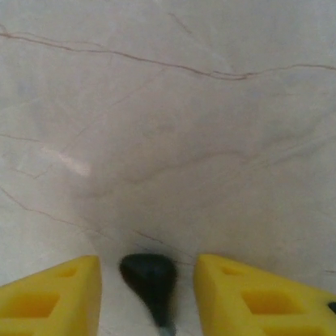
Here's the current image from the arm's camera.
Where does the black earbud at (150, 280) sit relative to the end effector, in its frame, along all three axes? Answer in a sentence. I'd say 0.001 metres right, 0.000 metres down and 0.003 metres back.
